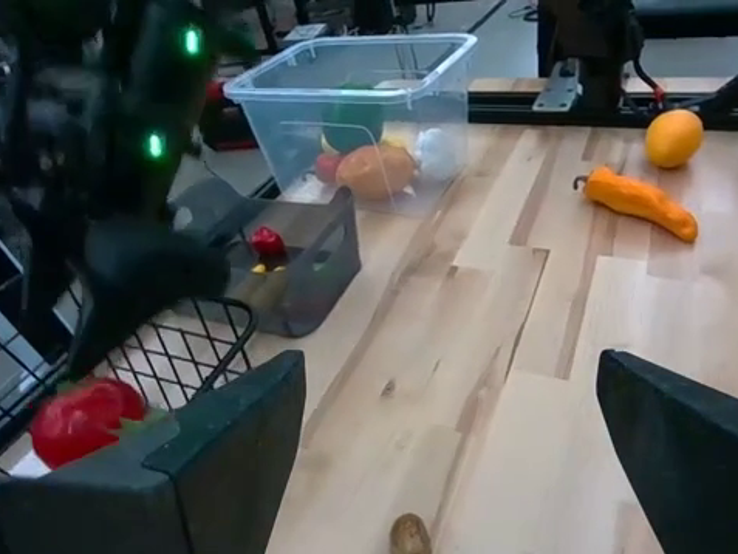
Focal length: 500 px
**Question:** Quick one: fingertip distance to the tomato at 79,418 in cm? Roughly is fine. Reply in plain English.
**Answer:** Close to 32 centimeters.

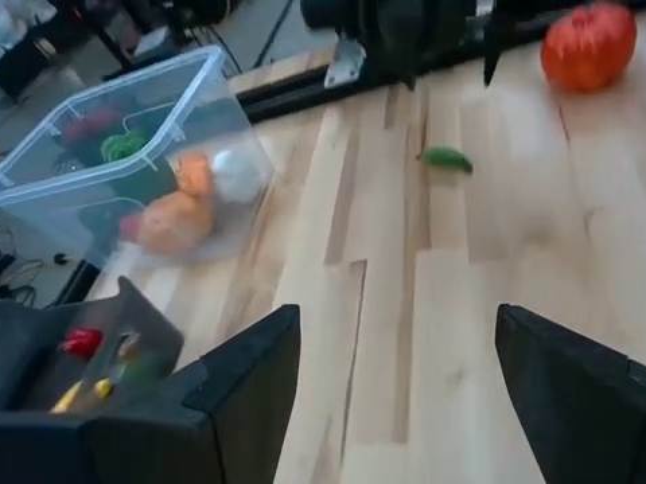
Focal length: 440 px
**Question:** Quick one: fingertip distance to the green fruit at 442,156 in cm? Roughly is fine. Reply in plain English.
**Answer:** Close to 33 centimeters.

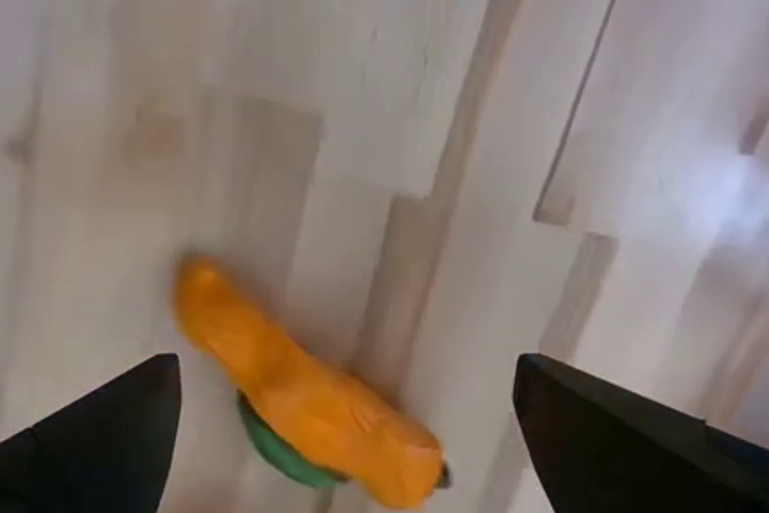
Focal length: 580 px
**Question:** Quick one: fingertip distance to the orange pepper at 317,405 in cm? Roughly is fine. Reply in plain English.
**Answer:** Close to 9 centimeters.

